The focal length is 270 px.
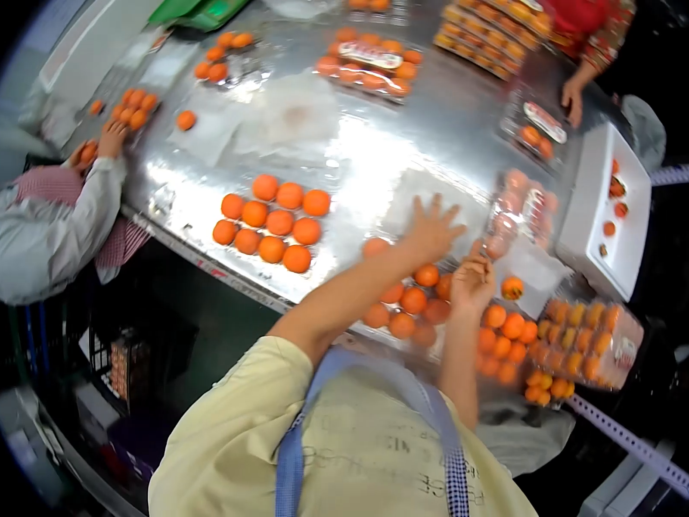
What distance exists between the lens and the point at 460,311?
15.03 inches

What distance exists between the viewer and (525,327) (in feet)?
1.52

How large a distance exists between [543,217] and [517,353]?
0.31 metres

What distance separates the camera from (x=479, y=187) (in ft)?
1.65

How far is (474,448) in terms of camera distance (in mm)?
220

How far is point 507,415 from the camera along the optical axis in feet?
2.40

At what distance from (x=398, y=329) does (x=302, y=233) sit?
0.830 feet

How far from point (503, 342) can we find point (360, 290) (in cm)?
38.1

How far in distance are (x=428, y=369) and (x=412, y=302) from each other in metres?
0.13

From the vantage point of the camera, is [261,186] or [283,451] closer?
[283,451]

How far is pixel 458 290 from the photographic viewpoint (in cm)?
39.9

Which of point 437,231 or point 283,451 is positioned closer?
point 283,451

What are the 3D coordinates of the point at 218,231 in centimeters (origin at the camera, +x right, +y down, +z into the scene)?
(-24.4, -5.1, 47.1)

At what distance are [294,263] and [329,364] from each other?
0.24m

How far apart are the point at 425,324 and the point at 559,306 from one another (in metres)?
0.33

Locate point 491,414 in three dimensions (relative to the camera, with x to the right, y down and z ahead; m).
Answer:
(0.542, 0.598, 0.761)

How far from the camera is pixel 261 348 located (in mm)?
251

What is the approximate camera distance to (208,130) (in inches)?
18.92

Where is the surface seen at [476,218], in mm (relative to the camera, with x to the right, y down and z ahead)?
(276, -85, 504)

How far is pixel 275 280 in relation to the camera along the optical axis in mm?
501
